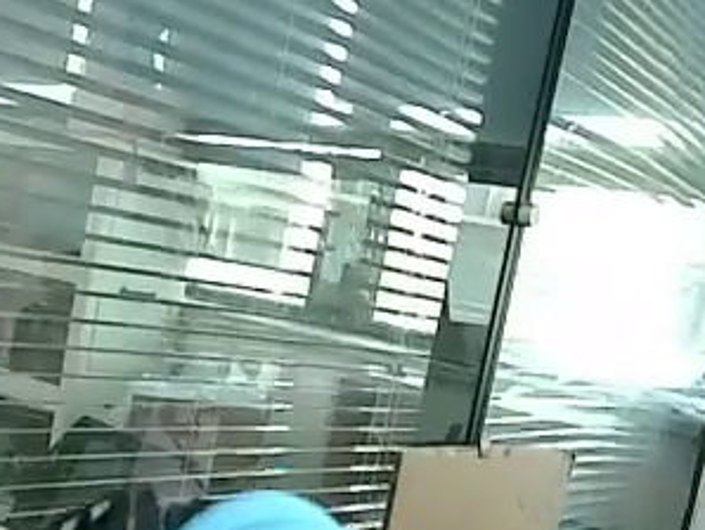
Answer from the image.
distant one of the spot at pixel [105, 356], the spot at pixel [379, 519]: The spot at pixel [379, 519].
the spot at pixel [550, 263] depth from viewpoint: 146.7 cm.
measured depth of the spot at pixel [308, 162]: 103.4 cm.
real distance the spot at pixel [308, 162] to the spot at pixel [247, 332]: 17.4 cm.
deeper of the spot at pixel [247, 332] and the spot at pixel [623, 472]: The spot at pixel [623, 472].
